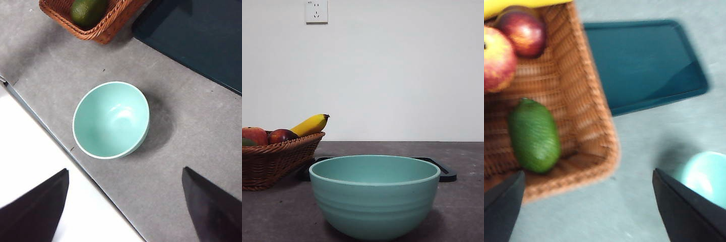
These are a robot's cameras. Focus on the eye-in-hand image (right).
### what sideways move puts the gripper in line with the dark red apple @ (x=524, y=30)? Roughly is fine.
8 cm left or so.

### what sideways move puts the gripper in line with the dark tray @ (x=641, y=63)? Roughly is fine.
9 cm right or so.

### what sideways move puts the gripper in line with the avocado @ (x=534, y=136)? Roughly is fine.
6 cm left or so.

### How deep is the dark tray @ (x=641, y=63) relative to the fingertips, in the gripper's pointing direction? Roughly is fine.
Close to 30 cm.

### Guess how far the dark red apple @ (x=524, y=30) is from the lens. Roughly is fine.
It's 27 cm away.

